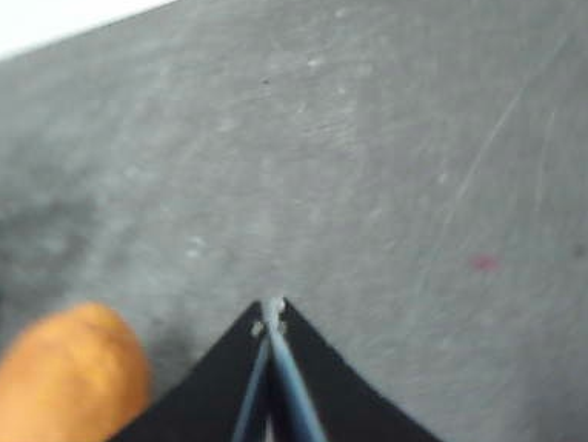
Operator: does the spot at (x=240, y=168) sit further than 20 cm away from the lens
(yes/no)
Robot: yes
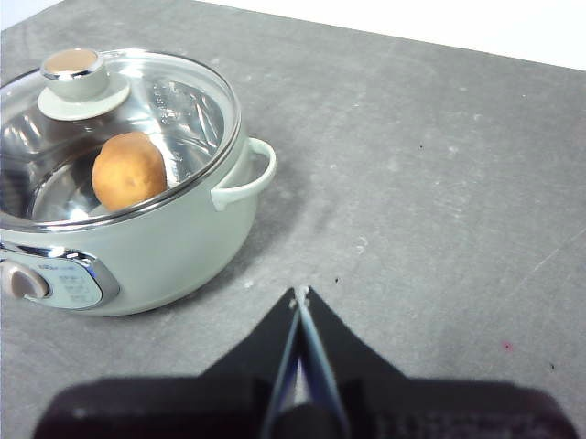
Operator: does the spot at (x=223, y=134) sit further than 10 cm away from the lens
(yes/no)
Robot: yes
